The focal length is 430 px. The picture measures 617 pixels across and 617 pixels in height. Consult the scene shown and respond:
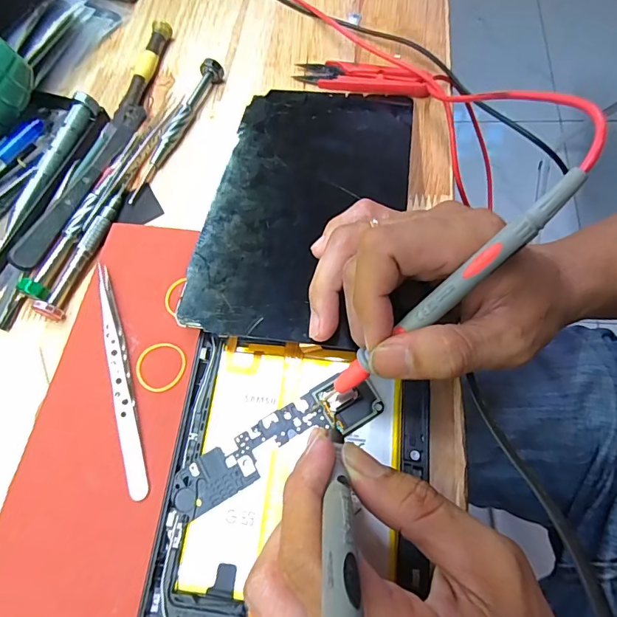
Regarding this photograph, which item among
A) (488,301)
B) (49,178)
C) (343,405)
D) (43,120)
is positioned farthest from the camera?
(43,120)

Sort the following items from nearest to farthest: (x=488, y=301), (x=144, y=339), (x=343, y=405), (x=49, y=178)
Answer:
(x=488, y=301), (x=343, y=405), (x=144, y=339), (x=49, y=178)

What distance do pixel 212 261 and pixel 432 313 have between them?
13.1 centimetres

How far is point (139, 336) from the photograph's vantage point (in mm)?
250

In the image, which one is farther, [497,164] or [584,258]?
[497,164]

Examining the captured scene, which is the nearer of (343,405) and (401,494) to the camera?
(401,494)

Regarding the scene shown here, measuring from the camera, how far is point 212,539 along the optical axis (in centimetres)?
20.0

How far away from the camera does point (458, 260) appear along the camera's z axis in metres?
0.171

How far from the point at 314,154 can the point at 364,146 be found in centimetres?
3.4

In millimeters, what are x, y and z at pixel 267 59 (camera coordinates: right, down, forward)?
(-33, -198, 346)

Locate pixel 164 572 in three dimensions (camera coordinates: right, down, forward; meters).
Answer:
(-0.065, 0.120, 0.197)

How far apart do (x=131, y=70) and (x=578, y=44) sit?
5.393 feet

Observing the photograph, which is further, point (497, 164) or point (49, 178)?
point (497, 164)

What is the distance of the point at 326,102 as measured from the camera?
320 mm

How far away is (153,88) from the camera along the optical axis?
1.122ft

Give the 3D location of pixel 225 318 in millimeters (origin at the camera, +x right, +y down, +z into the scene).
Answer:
(-44, 5, 229)

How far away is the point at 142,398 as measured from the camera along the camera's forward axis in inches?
9.23

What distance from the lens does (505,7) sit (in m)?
1.488

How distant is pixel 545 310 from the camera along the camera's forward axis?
19.0 cm

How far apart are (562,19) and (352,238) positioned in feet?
5.902

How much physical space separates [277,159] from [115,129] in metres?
0.127

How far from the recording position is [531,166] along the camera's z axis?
3.876ft

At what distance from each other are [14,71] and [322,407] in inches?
11.83
